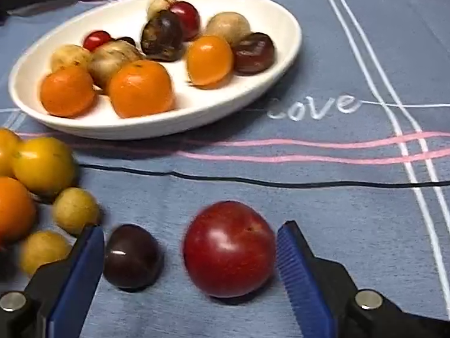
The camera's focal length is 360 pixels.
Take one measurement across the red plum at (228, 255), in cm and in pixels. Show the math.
True size: about 4.2 cm
Opposite edges: (228, 200), (228, 299)
Apparent size = 299 - 200 = 99 px
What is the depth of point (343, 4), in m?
0.359
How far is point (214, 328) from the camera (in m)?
0.142
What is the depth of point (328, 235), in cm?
16.6
